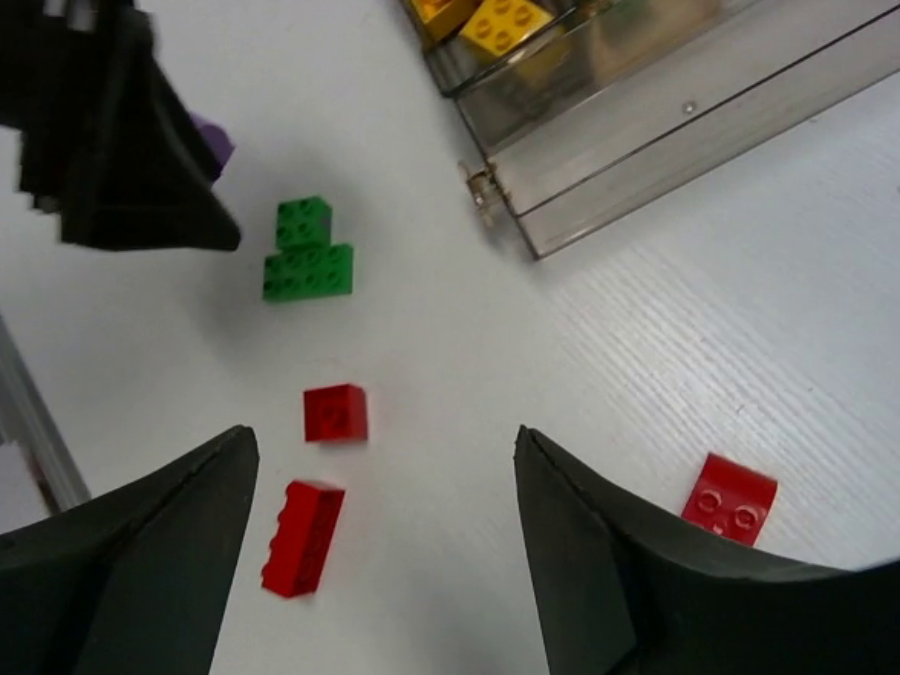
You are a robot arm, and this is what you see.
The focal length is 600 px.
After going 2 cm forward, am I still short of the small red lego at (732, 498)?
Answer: yep
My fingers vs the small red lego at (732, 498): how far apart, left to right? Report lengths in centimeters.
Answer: 15.3 cm right
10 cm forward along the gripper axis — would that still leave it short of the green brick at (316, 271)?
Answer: yep
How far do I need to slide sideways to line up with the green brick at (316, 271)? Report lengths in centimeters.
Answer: 5.7 cm left
